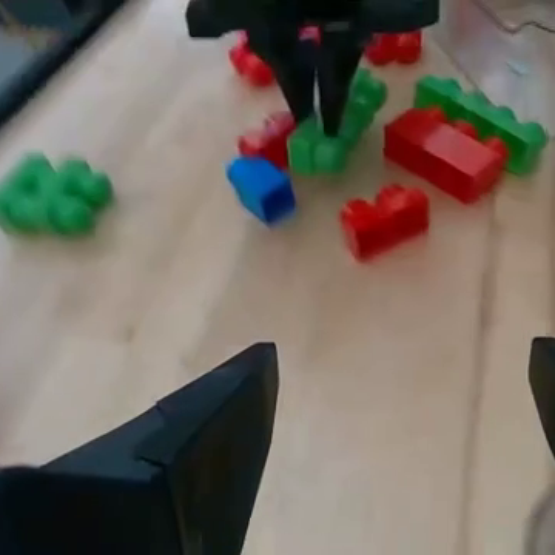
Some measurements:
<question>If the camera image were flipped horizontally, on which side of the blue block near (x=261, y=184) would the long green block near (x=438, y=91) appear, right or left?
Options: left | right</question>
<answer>left</answer>
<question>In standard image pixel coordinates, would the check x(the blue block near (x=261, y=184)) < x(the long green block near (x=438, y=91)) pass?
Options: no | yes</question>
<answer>yes</answer>
